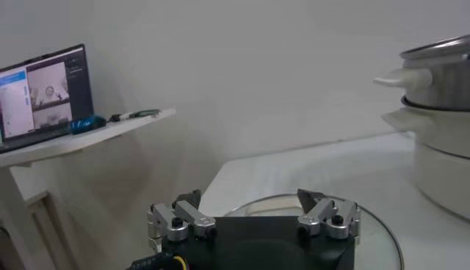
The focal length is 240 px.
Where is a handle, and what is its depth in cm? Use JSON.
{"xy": [413, 78], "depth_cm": 29.9}
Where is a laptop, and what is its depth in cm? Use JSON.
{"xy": [45, 84], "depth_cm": 74.7}
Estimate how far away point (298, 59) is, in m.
0.67
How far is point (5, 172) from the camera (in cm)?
72.6
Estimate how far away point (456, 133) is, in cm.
28.0
